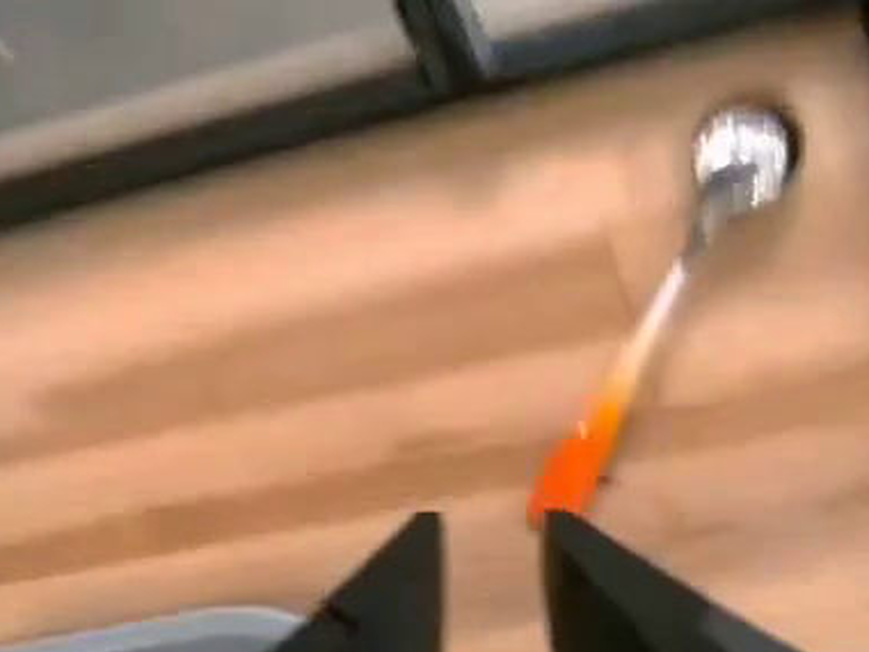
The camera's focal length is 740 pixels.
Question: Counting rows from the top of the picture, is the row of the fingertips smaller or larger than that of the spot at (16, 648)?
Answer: The row number is smaller for the fingertips.

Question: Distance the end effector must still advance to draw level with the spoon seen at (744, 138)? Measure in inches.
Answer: Still 6.6 inches.

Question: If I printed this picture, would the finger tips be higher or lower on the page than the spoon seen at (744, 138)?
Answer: The finger tips are lower in the picture.

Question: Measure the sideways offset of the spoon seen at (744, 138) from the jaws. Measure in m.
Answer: Roughly 0.094 metres to the right for the spoon seen at (744, 138).

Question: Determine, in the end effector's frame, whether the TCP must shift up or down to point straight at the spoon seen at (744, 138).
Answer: In the gripper's own frame, pointing straight at the spoon seen at (744, 138) requires the gripper to move up.

